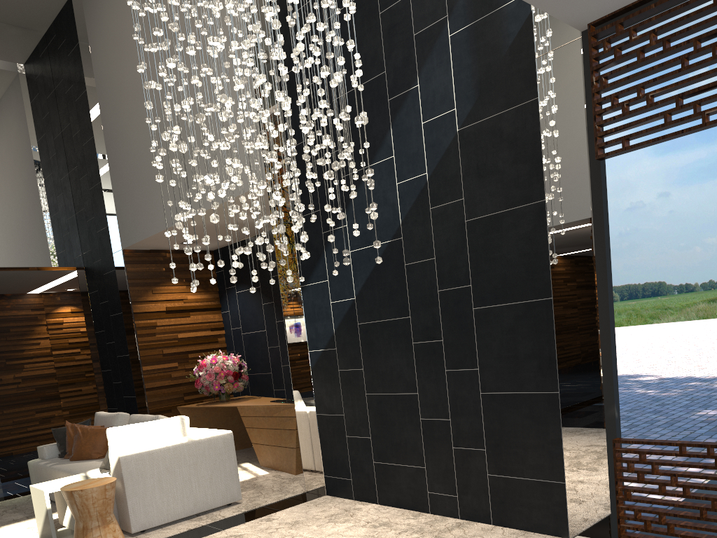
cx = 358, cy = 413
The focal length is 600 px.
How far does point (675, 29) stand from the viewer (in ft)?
9.36

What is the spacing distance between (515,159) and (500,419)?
5.20ft

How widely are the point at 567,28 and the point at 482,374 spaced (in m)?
1.97

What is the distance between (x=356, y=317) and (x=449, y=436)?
1227mm

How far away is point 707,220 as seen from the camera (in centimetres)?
289

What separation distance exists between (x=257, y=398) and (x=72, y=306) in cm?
578

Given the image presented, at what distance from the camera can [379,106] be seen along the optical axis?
13.9 feet

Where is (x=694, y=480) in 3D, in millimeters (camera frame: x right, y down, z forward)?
(1743, 343, 3134)

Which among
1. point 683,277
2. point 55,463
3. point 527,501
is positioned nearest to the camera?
point 683,277

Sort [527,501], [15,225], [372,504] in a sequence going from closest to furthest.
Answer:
1. [527,501]
2. [372,504]
3. [15,225]

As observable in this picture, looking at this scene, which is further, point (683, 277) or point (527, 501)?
point (527, 501)

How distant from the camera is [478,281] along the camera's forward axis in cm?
388

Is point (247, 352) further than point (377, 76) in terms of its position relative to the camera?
Yes

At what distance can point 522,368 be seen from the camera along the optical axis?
376 centimetres

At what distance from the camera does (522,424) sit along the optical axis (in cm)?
383

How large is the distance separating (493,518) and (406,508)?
2.67 ft

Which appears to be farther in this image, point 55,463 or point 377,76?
point 55,463

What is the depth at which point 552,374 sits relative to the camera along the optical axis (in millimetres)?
3617

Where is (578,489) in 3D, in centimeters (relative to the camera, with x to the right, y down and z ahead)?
(132, 45, 362)

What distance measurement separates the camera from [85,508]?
14.4ft

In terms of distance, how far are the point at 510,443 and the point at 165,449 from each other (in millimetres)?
2781

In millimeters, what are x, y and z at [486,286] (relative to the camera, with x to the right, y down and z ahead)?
(815, -811, 3852)

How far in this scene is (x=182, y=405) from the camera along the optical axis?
8197 millimetres
